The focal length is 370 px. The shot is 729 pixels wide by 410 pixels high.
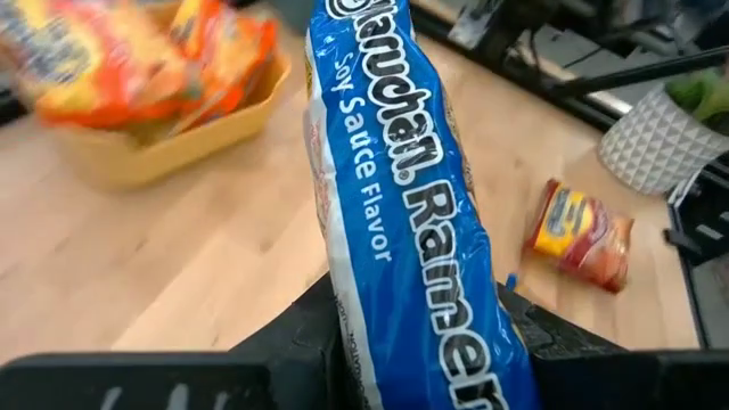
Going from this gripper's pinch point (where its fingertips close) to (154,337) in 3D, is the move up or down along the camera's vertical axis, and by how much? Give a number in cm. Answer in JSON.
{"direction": "down", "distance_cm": 7.2}

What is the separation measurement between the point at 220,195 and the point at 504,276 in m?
0.297

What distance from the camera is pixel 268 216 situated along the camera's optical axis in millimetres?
344

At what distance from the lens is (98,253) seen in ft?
0.914

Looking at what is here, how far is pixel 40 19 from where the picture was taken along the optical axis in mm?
259

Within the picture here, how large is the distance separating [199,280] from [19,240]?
12.9 centimetres

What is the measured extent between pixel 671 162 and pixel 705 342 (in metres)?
0.249

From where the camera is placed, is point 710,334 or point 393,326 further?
point 710,334

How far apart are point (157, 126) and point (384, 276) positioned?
0.297 metres

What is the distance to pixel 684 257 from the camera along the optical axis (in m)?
0.512

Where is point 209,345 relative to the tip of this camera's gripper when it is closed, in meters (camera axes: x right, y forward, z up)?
(-0.125, 0.155, -0.080)

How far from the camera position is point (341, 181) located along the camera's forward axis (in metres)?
0.072

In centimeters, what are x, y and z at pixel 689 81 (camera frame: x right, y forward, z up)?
(45.4, 51.4, 17.9)

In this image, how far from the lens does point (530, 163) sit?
530 millimetres

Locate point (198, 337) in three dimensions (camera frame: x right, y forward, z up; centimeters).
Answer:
(-12.2, 26.6, -9.4)

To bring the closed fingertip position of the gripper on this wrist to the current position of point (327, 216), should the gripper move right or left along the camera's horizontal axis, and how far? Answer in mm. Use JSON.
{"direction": "left", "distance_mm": 18}

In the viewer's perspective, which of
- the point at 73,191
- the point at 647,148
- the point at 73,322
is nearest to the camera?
the point at 73,322

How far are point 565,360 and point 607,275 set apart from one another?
41.7 cm

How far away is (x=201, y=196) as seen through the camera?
0.335 metres

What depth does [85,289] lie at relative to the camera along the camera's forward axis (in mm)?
261

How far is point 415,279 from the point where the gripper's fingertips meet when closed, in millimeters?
47

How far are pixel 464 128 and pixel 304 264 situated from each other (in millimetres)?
326

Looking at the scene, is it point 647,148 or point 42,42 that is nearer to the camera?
point 42,42

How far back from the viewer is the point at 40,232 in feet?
0.901

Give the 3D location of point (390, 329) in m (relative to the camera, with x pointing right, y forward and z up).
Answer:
(0.004, 0.062, -0.020)

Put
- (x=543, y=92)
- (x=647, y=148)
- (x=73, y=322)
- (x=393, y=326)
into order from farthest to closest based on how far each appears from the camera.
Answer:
1. (x=543, y=92)
2. (x=647, y=148)
3. (x=73, y=322)
4. (x=393, y=326)

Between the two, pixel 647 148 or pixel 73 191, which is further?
pixel 647 148
